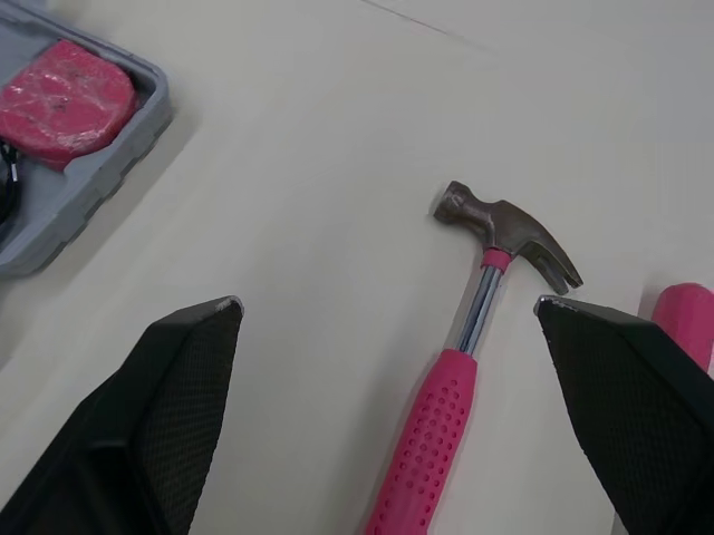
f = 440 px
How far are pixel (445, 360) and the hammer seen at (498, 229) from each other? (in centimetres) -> approx 6.6 cm
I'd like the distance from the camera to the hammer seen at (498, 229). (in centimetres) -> Around 19.8 cm.
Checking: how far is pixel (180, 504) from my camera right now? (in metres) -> About 0.066 m from the camera.
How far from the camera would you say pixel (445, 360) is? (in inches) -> It's roughly 6.9 in from the lens.
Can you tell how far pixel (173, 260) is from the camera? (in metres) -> It's about 0.187 m away.
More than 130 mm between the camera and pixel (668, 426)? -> no
